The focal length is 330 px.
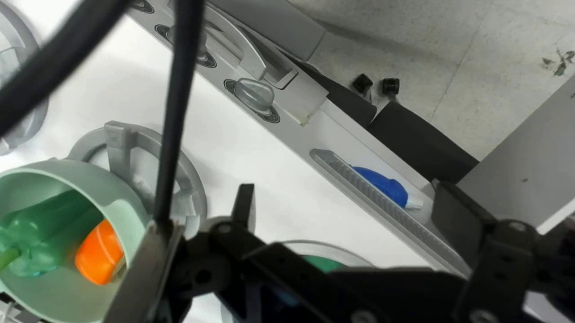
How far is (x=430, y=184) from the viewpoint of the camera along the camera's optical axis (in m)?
0.565

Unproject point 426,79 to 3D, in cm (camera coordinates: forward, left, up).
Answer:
(103.4, -43.8, 25.8)

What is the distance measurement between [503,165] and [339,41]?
2.564ft

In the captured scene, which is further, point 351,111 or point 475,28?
point 475,28

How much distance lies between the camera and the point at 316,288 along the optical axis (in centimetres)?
7.9

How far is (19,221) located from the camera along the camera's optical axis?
21.1 centimetres

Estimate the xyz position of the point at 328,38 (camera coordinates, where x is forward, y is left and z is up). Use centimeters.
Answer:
(108.3, -13.7, 40.4)

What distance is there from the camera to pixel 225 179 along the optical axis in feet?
0.851

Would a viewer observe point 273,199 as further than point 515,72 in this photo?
No

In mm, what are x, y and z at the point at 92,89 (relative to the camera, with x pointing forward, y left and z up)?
(267, 158, 59)

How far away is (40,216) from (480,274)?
0.813 feet

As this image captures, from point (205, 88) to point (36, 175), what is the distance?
0.134 metres

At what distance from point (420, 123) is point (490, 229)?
0.541 m

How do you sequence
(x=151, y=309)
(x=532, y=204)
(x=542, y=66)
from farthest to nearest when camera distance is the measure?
(x=542, y=66), (x=532, y=204), (x=151, y=309)

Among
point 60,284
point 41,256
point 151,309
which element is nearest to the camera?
point 151,309

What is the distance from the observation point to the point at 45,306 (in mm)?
241

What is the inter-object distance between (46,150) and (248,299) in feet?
0.948

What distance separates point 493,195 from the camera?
0.386m

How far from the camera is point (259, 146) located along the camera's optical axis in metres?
0.245

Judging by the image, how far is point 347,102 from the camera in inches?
25.50

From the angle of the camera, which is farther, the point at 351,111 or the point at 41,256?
the point at 351,111

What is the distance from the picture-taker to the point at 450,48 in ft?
3.261

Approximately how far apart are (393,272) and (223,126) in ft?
0.593
